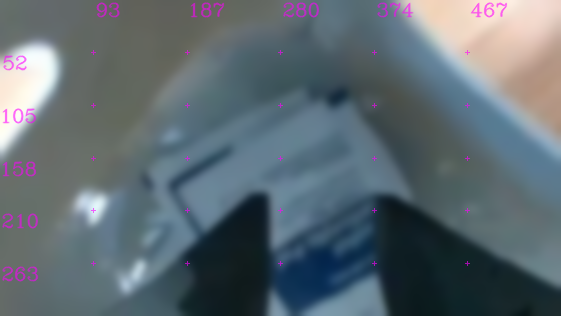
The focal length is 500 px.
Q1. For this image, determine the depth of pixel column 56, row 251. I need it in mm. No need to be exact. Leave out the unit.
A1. 150

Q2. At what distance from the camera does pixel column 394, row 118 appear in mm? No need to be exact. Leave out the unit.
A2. 136

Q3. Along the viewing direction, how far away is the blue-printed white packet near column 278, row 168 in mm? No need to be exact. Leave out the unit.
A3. 135

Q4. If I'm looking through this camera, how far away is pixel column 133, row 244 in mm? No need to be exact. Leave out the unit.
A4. 147

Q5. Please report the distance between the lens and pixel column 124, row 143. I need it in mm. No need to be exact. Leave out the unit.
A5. 145

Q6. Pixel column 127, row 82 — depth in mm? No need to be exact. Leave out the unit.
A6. 142

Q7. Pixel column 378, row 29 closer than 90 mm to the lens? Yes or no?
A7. no

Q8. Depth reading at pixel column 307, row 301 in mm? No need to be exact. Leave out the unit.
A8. 139

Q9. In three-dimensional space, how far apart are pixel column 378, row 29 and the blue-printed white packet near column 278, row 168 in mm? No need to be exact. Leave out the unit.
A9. 46

